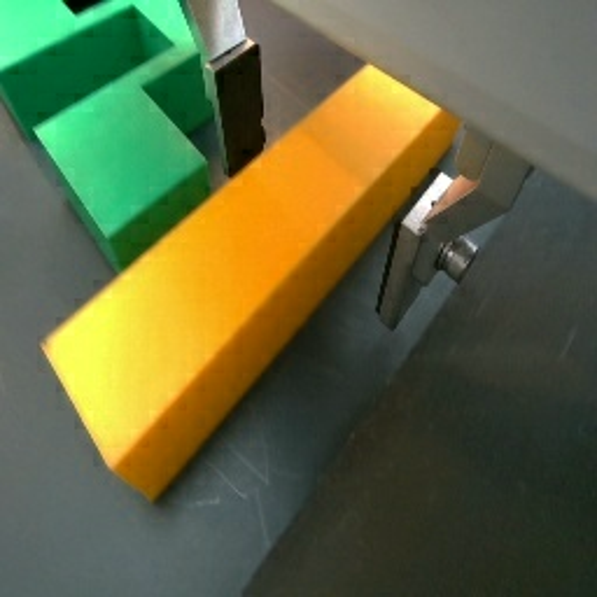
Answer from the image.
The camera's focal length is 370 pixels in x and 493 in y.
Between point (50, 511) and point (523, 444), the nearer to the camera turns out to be point (523, 444).
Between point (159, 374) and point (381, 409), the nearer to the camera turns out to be point (159, 374).
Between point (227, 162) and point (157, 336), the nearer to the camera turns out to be point (157, 336).
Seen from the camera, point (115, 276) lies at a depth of 15.9 centimeters.
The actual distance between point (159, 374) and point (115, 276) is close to 7.3 centimeters.
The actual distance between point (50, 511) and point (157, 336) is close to 6.2 centimeters.
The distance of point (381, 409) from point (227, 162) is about 9.7 centimeters.
